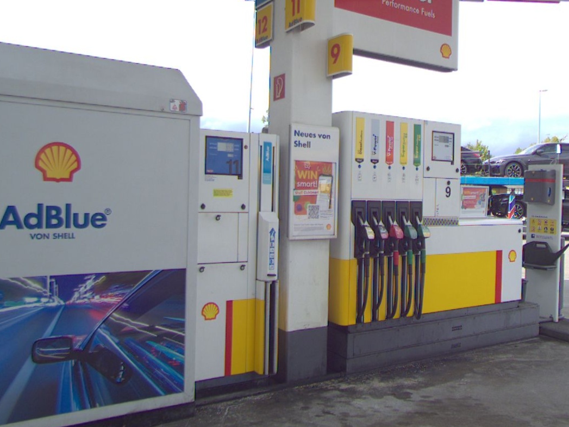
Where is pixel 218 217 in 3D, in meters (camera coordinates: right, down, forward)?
(-0.47, 0.03, 3.91)

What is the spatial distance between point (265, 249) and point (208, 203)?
1.73ft

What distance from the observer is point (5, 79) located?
3066 millimetres

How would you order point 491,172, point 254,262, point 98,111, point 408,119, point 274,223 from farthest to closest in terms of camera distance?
point 491,172
point 408,119
point 274,223
point 254,262
point 98,111

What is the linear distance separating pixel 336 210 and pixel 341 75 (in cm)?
107

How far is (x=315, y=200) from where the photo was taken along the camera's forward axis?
169 inches

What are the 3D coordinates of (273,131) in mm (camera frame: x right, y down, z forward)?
(-85, -642, 4358)

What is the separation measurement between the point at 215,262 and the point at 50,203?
1158 mm

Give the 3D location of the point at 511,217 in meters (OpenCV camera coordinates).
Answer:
(2.40, 0.04, 5.53)

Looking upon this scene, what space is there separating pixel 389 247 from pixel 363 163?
723 millimetres

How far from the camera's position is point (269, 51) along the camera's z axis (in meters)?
4.36

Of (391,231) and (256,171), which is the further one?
(391,231)

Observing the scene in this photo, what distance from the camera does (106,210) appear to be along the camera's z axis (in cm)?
339

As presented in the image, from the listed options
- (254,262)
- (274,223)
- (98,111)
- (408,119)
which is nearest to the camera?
(98,111)

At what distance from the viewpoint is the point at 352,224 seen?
4.45m

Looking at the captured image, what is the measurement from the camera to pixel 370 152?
4.52m

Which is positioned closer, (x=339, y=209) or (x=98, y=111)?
(x=98, y=111)

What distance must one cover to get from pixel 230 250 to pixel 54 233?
1.21 m

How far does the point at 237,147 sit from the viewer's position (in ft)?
12.9

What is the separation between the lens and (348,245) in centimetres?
444

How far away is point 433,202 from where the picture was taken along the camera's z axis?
4.91 metres

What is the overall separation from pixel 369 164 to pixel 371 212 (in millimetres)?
403

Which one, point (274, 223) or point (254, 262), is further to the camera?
point (274, 223)
